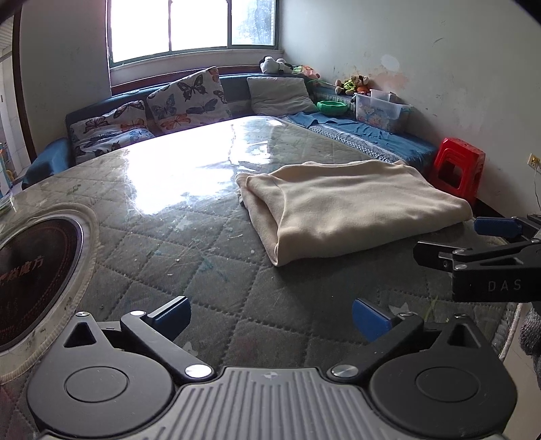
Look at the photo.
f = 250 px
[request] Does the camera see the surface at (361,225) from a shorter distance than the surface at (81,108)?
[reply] yep
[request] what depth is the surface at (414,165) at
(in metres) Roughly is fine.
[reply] about 1.32 metres
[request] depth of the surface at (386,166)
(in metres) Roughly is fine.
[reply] about 0.33 metres
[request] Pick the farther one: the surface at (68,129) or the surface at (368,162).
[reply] the surface at (68,129)
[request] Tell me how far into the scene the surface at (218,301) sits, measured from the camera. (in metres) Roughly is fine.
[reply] about 0.19 metres
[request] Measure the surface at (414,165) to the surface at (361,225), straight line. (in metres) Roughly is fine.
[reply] about 1.42 metres
